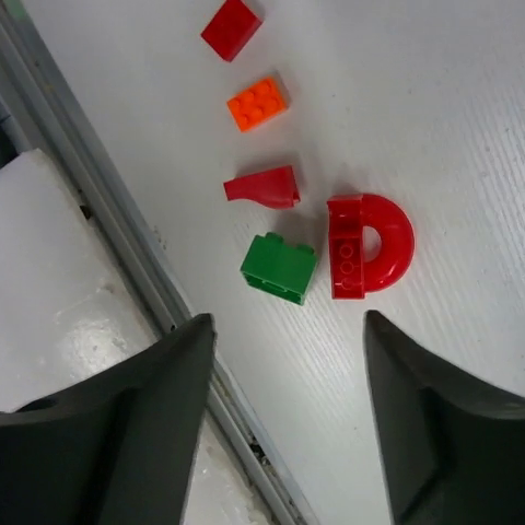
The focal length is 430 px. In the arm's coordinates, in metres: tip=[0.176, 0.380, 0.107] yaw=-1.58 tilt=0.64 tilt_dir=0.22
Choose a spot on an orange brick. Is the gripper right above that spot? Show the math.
Orange brick: at (256, 104)
Where the gripper would land: (312, 280)
Offset right in the picture ≈ -0.029 m
Offset up in the picture ≈ 0.079 m
Picture right, in the arm's axes = (cos(yaw), sin(yaw)) = (cos(-1.58), sin(-1.58)) = (-0.009, -1.000)
Picture up, in the arm's axes = (-sin(yaw), cos(yaw)) = (1.000, -0.009)
Move = offset right × picture right + offset up × picture up = -0.029 × (-0.009, -1.000) + 0.079 × (1.000, -0.009) = (0.079, 0.028) m
New position = tip + move = (0.176, 0.380) + (0.079, 0.028) = (0.255, 0.408) m
Distance to move = √(0.079² + 0.028²) = 0.084 m
Lined up (within 0.02 m)? 0.084 ≥ 0.02, so no
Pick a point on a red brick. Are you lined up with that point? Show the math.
Red brick: at (231, 27)
Where the gripper would land: (312, 280)
Offset right in the picture ≈ -0.038 m
Offset up in the picture ≈ 0.112 m
Picture right, in the arm's axes = (cos(yaw), sin(yaw)) = (cos(-1.58), sin(-1.58)) = (-0.009, -1.000)
Picture up, in the arm's axes = (-sin(yaw), cos(yaw)) = (1.000, -0.009)
Move = offset right × picture right + offset up × picture up = -0.038 × (-0.009, -1.000) + 0.112 × (1.000, -0.009) = (0.112, 0.037) m
New position = tip + move = (0.176, 0.380) + (0.112, 0.037) = (0.288, 0.417) m
Distance to move = √(0.112² + 0.037²) = 0.118 m
Lined up (within 0.02 m)? 0.118 ≥ 0.02, so no
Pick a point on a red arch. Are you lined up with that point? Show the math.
Red arch: at (368, 245)
Where the gripper would land: (312, 280)
Offset right in the picture ≈ 0.024 m
Offset up in the picture ≈ 0.011 m
Picture right, in the arm's axes = (cos(yaw), sin(yaw)) = (cos(-1.58), sin(-1.58)) = (-0.009, -1.000)
Picture up, in the arm's axes = (-sin(yaw), cos(yaw)) = (1.000, -0.009)
Move = offset right × picture right + offset up × picture up = 0.024 × (-0.009, -1.000) + 0.011 × (1.000, -0.009) = (0.011, -0.024) m
New position = tip + move = (0.176, 0.380) + (0.011, -0.024) = (0.187, 0.356) m
Distance to move = √(0.011² + (-0.024)²) = 0.026 m
Lined up (within 0.02 m)? 0.026 ≥ 0.02, so no
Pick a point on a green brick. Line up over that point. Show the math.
Green brick: at (278, 269)
Where the gripper would land: (312, 280)
Offset right in the picture ≈ -0.015 m
Offset up in the picture ≈ 0.005 m
Picture right, in the arm's axes = (cos(yaw), sin(yaw)) = (cos(-1.58), sin(-1.58)) = (-0.009, -1.000)
Picture up, in the arm's axes = (-sin(yaw), cos(yaw)) = (1.000, -0.009)
Move = offset right × picture right + offset up × picture up = -0.015 × (-0.009, -1.000) + 0.005 × (1.000, -0.009) = (0.005, 0.015) m
New position = tip + move = (0.176, 0.380) + (0.005, 0.015) = (0.181, 0.395) m
Distance to move = √(0.005² + 0.015²) = 0.016 m
Lined up before the move (within 0.02 m)? 0.016 < 0.02, so yes
